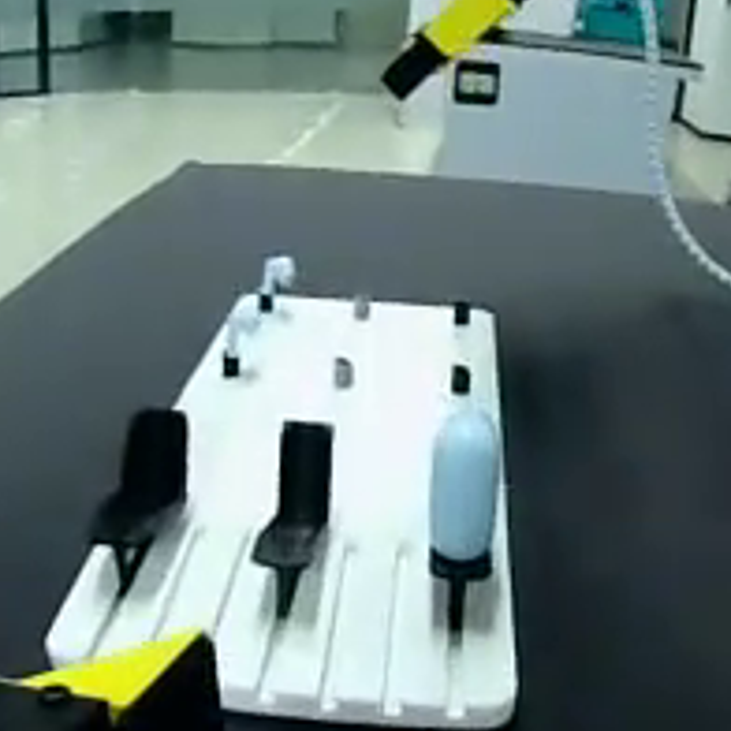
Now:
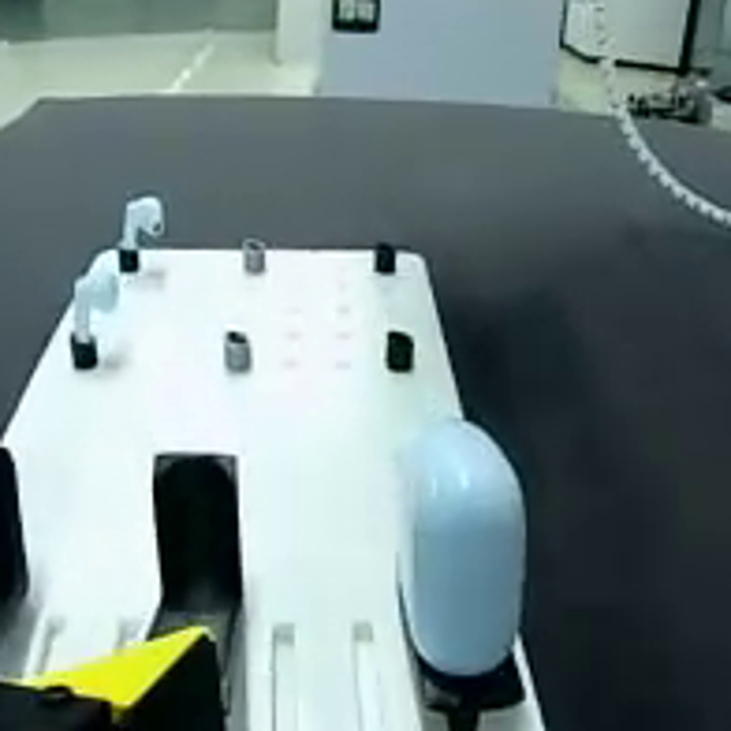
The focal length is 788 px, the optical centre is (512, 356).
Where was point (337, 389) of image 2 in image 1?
[412, 401]
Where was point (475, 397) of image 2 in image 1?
[514, 420]
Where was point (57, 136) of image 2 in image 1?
[201, 197]
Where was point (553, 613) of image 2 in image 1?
[537, 554]
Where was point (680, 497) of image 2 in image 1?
[651, 493]
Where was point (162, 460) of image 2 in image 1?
[287, 425]
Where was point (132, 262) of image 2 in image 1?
[267, 304]
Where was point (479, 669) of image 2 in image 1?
[466, 555]
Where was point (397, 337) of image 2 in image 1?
[459, 369]
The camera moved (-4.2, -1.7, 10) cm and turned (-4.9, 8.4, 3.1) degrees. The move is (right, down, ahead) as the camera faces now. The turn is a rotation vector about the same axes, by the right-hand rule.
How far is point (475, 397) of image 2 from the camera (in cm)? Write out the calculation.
Same point in image 1: (514, 420)
Lens distortion: small
With the camera's turn undone = (514, 420) rotated by (4.9, -8.4, -3.1) degrees = (400, 356)
Disparity in x = 400 - 475 = -75 px
Pixels from centre = 400 - 512 = -112 px
Depth = (focal length * move right - pixels from centre * move ahead) / disparity = (788 * (-4.2) - (-112) * 10) / (-75) = (-3309.6 - (-1120)) / (-75) = -2189.6 / (-75) = 29.2 cm
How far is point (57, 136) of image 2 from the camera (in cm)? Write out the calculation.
Same point in image 1: (201, 197)
Lens distortion: too large to triangulate
Depth by eye: about 51.4 cm
